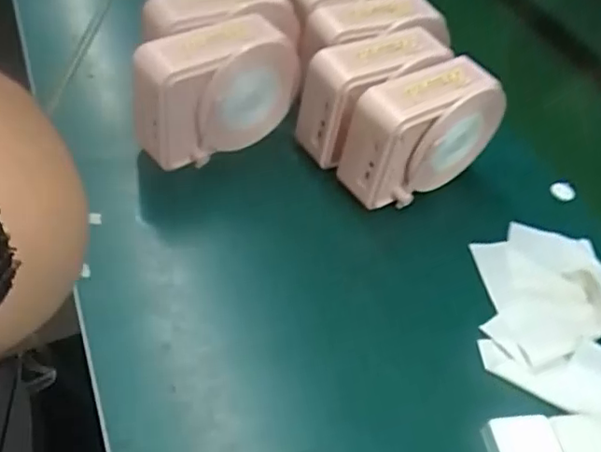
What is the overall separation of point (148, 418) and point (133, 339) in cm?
5.6

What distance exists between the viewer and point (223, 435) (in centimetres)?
36.9

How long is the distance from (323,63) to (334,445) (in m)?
0.276

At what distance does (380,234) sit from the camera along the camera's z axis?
0.490 m

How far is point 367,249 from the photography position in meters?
0.472

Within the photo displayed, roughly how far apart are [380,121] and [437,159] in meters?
0.081

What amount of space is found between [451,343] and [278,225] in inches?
6.17

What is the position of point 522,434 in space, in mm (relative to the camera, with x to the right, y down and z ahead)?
(137, 129, 380)

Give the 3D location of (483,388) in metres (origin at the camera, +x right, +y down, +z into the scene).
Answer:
(0.121, 0.107, 0.406)

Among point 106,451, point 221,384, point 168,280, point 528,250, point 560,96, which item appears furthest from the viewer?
point 560,96

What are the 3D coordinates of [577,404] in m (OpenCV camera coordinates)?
(0.182, 0.118, 0.405)

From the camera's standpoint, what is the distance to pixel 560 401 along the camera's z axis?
40.7 centimetres

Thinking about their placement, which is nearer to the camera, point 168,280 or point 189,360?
point 189,360

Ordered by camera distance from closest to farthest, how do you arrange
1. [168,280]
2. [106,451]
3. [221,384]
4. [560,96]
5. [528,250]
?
[106,451] < [221,384] < [168,280] < [528,250] < [560,96]

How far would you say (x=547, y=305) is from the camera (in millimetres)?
464

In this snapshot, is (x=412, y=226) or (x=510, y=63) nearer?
(x=412, y=226)

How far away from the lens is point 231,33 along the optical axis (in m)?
0.489

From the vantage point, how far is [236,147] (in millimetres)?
533

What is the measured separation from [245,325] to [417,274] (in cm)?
13.7

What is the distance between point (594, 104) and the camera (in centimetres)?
103.0

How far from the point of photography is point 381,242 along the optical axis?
0.483m

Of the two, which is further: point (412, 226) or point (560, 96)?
point (560, 96)

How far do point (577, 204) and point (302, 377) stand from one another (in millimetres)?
308
